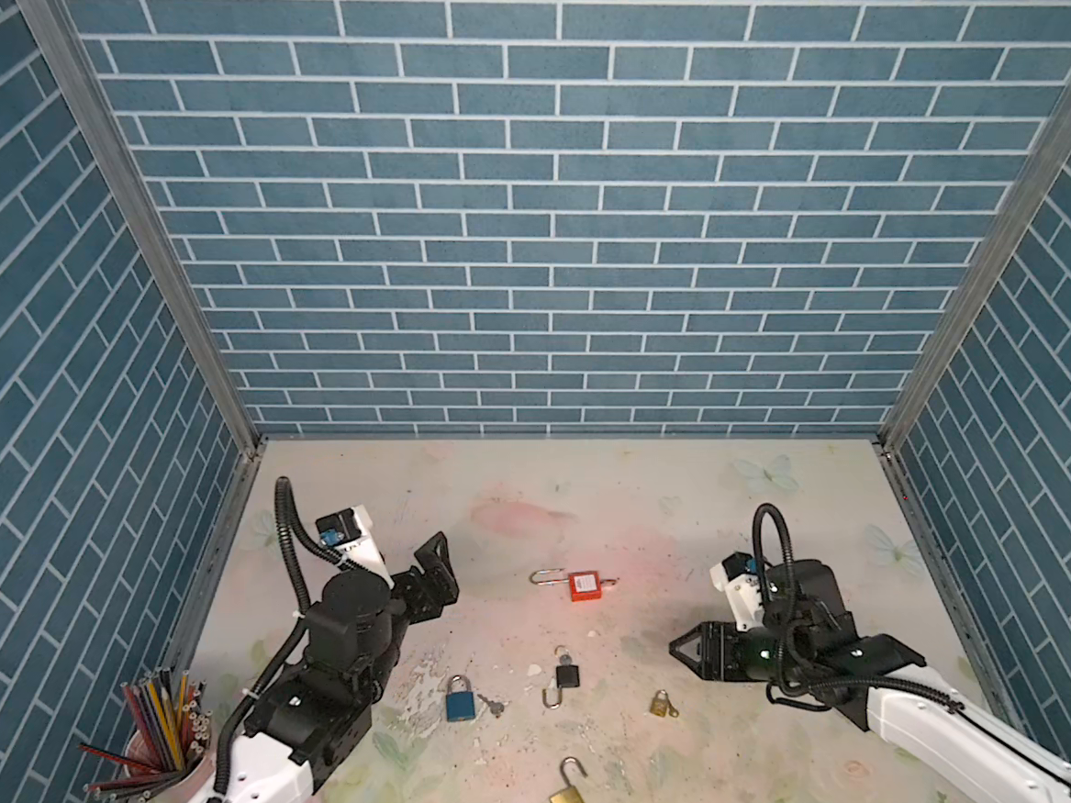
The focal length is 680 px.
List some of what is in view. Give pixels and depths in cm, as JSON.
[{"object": "black padlock with key", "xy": [567, 674], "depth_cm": 94.3}, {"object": "red padlock with key", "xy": [584, 587], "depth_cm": 101.4}]
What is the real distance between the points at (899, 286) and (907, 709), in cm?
73.8
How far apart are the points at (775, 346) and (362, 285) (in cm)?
67.1
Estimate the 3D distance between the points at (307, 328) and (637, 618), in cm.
68.9
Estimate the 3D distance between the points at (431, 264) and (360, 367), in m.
0.24
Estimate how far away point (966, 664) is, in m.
0.96
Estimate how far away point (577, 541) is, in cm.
109.3
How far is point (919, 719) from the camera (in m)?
0.55
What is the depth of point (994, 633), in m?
1.01
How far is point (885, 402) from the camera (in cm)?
122.2
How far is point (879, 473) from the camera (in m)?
1.21
